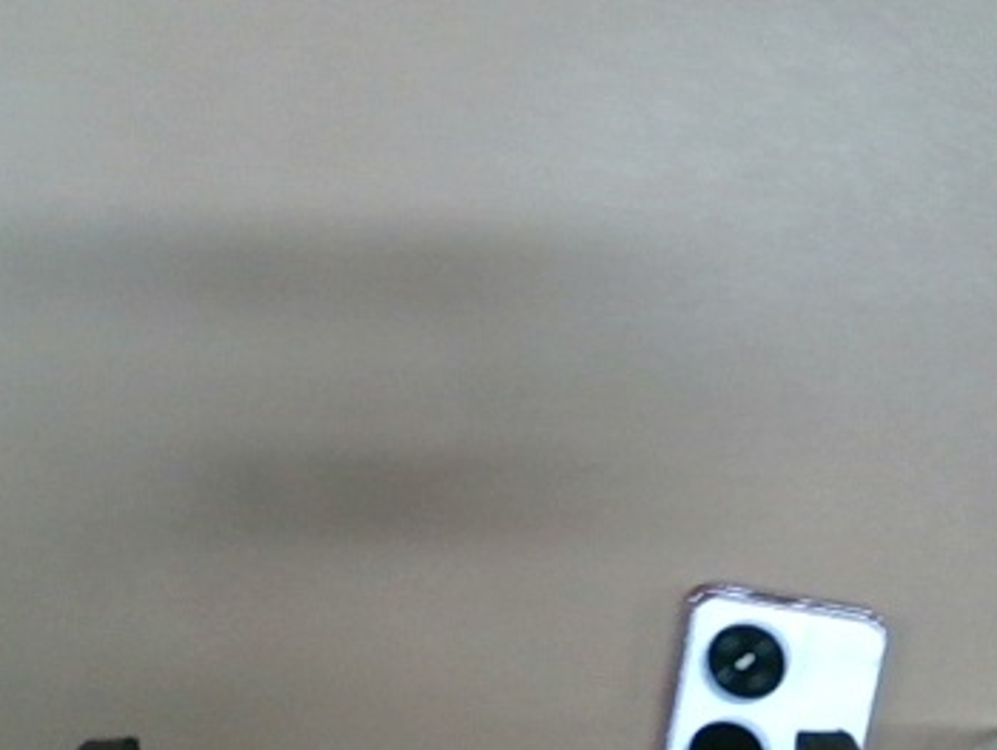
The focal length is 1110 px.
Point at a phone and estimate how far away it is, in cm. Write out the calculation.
Pixel: (764, 702)
Edges: (674, 691), (871, 725)
Size in pixels = sqrt((871 - 674)^2 + (725 - 691)^2) = 200 px
True size: about 7.8 cm
Distance = focal length * true size / size in pixels = 1110 * 7.8 / 200 = 43.3 cm
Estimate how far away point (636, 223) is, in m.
0.413
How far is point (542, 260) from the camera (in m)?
0.417
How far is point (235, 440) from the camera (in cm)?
43.2
